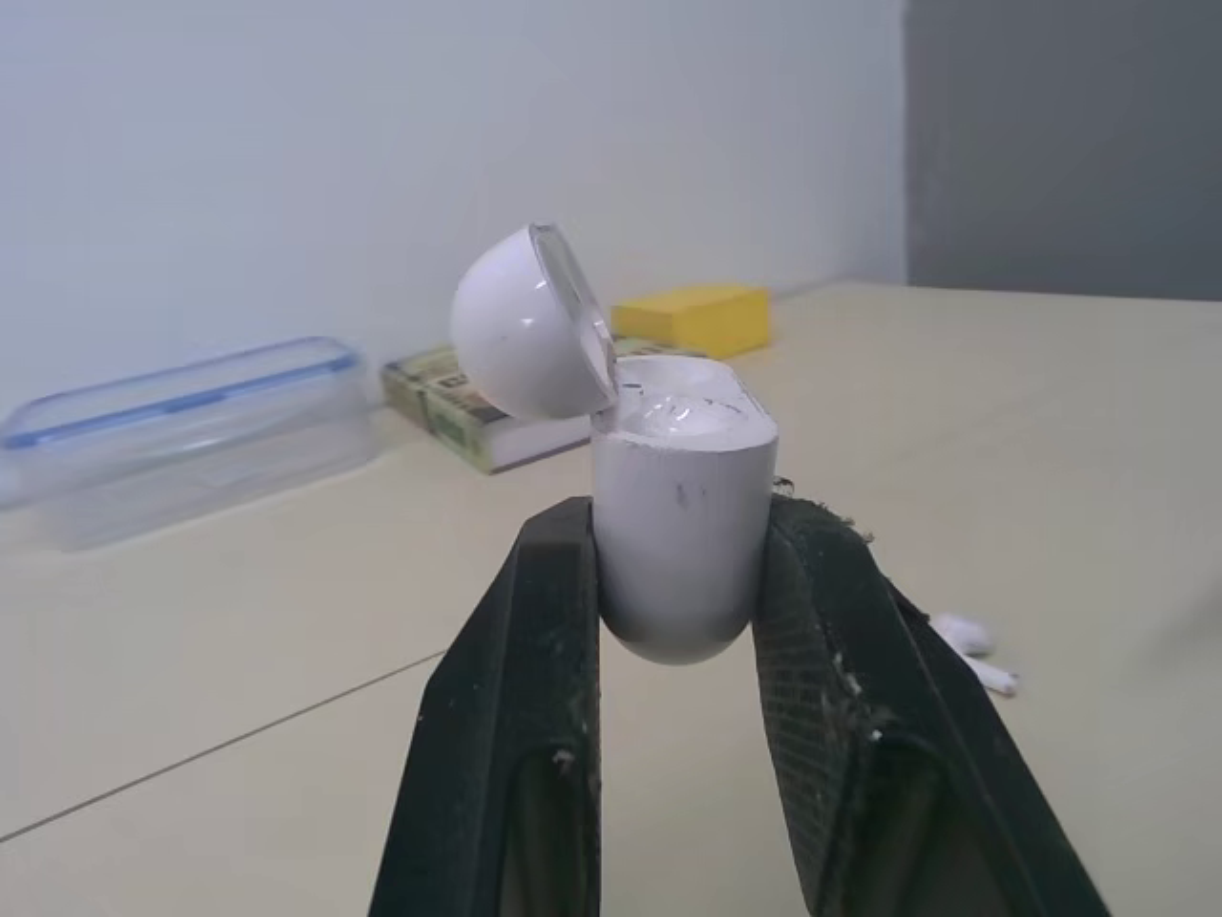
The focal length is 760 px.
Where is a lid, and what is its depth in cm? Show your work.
Pixel: (527, 323)
Endpoints: (487, 251), (572, 416)
Size in pixels = sqrt((572 - 487)**2 + (416 - 251)**2) = 186 px
Actual size ~ 1.9 cm
Distance from the camera = focal length * actual size / size in pixels = 760 * 1.9 / 186 = 7.8 cm
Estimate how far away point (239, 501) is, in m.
0.459
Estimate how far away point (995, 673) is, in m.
0.213
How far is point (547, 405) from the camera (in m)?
0.079
